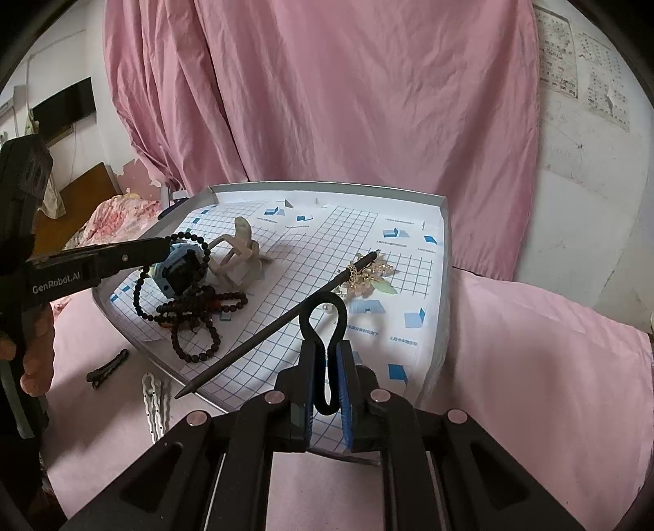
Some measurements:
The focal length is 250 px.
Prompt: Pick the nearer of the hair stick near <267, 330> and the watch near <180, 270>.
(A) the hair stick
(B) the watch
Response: (A) the hair stick

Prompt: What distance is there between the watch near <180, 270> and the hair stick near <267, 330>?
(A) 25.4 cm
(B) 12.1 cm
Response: (B) 12.1 cm

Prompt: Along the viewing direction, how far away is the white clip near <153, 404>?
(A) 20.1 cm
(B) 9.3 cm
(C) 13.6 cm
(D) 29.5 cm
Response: (C) 13.6 cm

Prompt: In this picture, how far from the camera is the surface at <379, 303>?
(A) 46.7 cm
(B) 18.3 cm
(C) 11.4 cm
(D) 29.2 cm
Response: (B) 18.3 cm

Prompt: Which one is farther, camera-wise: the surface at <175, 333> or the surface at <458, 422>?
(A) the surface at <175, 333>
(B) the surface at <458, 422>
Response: (A) the surface at <175, 333>

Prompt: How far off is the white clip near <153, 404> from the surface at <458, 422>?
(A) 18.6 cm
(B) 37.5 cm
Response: (A) 18.6 cm

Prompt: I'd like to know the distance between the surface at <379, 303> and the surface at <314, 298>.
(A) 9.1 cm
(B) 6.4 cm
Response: (B) 6.4 cm

